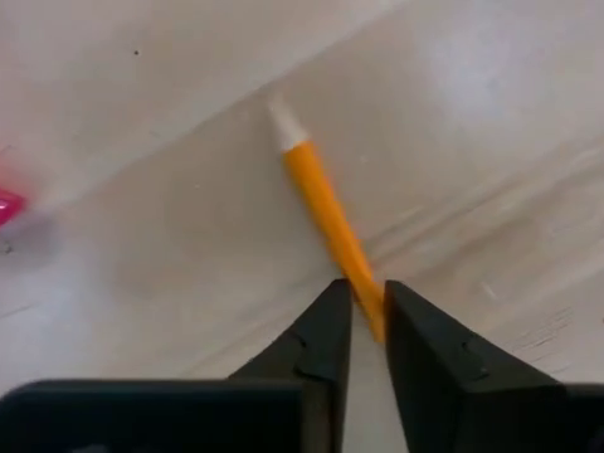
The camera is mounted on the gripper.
Operator: Given 7 cm, is pixel (120, 249) nearer the camera than that? (yes/no)
Robot: no
Operator: What distance is there between the orange pencil @ (322, 203) and pixel (93, 209), in cm? A rough figure will do.
Robot: Around 6 cm.
Operator: How far does pixel (399, 108) sit from pixel (8, 128), in cm? A rough figure will do.
Robot: My estimate is 9 cm.
